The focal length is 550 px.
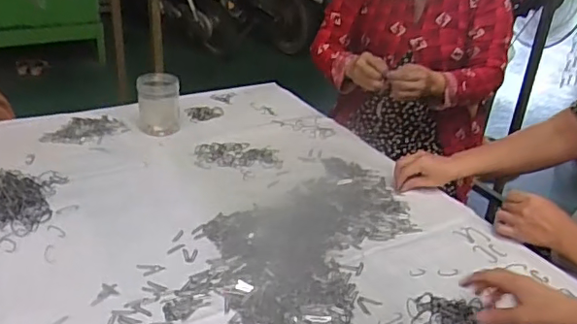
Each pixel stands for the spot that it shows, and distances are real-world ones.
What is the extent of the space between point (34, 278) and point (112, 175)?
11.90 inches

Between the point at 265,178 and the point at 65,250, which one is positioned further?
the point at 265,178

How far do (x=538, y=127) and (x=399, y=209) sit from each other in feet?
1.03

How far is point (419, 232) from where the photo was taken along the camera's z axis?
0.93 metres

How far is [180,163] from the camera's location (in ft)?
3.59

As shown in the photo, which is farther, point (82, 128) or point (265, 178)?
point (82, 128)

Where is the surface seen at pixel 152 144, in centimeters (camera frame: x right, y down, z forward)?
(-28.9, -3.8, 116.4)

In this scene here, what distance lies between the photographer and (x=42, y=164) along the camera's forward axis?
1058 millimetres

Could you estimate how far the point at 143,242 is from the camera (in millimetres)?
862

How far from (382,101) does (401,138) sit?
108 millimetres

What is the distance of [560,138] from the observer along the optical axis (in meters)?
1.01

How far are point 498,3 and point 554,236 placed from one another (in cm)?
62.9

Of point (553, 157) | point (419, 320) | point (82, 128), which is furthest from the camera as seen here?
point (82, 128)

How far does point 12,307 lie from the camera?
714 mm

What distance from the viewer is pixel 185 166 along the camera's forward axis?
108.6 centimetres

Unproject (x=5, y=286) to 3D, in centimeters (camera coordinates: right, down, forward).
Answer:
(-38.6, 17.0, 74.9)

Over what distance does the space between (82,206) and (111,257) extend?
15.9 centimetres

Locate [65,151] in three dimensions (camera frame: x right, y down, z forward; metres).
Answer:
(-0.452, -0.021, 1.117)

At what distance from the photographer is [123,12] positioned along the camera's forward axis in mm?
2253

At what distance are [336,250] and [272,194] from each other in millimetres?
190

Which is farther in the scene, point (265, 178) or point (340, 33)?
point (340, 33)

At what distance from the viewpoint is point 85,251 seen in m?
0.83

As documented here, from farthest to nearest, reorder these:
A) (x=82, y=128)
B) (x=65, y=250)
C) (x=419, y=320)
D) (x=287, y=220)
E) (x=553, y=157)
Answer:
(x=82, y=128) > (x=553, y=157) > (x=287, y=220) > (x=65, y=250) > (x=419, y=320)
